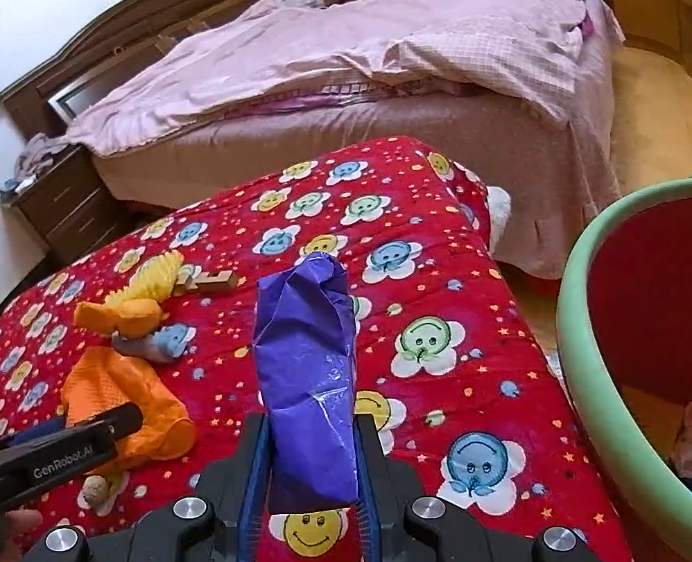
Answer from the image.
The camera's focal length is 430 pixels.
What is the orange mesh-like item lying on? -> It is lying on the red blanket with smiling flowers.
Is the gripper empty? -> No, it's holding something.
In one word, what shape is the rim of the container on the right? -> Round
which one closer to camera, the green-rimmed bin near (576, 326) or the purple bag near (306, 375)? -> The purple bag.
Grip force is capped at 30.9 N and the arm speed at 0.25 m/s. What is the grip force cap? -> 30.9 N
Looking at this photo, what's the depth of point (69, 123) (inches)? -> About 66.0 inches.
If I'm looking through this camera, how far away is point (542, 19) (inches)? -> About 32.5 inches.
